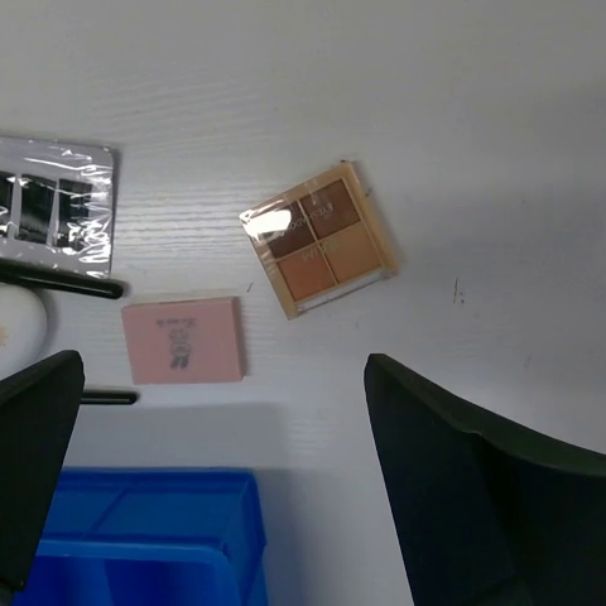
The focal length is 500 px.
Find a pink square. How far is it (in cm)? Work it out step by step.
Location: (183, 341)
Opposite edges: (180, 302), (186, 383)
Size in the image = sqrt((186 - 180)^2 + (383 - 302)^2) = 81 px
True size ≈ 5.2 cm
Depth = focal length * true size / size in the image = 500 * 5.2 / 81 = 32.1 cm
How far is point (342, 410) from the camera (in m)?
0.30
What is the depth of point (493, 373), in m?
0.28
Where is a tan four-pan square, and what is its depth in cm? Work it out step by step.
Location: (318, 236)
Opposite edges: (265, 268), (375, 215)
Size in the image = sqrt((375 - 265)^2 + (268 - 215)^2) = 122 px
True size ≈ 6.8 cm
Depth = focal length * true size / size in the image = 500 * 6.8 / 122 = 27.9 cm
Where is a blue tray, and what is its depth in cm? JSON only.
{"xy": [133, 537], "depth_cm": 26.7}
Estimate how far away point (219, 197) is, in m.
0.29
